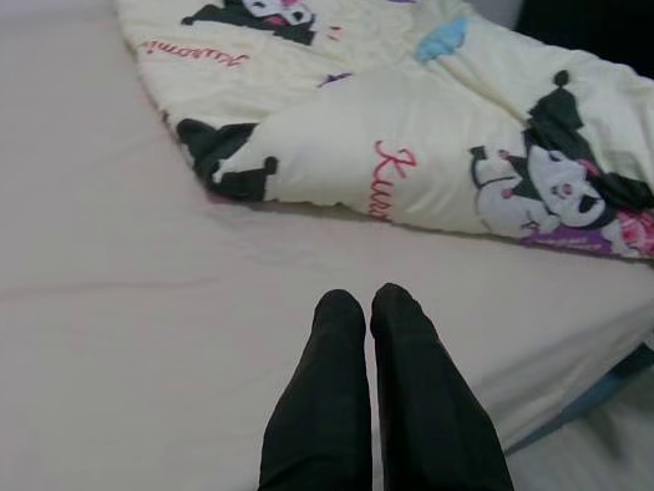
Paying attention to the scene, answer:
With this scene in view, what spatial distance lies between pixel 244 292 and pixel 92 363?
15.1 centimetres

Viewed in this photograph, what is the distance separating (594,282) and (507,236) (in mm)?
104

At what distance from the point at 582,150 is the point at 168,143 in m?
0.487

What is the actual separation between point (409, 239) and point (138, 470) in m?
0.344

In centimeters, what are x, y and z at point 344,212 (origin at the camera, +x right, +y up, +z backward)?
(2.0, 3.8, -58.2)

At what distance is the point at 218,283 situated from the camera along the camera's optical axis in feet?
1.674

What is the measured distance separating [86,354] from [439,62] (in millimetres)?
529

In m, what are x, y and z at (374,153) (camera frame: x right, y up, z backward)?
(0.049, 0.095, -0.526)

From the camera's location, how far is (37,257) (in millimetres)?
521

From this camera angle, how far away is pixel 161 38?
0.755m

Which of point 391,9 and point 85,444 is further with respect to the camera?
point 391,9

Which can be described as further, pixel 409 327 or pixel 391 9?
pixel 391 9

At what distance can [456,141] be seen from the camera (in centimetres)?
53.2

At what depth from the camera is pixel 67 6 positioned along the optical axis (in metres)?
0.875

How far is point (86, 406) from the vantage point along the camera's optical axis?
0.421 m

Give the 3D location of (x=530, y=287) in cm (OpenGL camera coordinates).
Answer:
(21.4, -4.4, -53.2)

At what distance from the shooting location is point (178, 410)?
0.425m

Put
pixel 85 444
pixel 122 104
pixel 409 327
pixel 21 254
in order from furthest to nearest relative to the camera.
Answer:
pixel 122 104, pixel 21 254, pixel 85 444, pixel 409 327

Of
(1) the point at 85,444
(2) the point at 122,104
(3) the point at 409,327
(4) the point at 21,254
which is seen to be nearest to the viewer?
(3) the point at 409,327

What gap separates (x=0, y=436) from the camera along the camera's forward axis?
1.319 feet

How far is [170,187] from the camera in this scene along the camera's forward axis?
594mm

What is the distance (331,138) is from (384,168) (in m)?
0.063

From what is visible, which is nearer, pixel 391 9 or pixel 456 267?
pixel 456 267
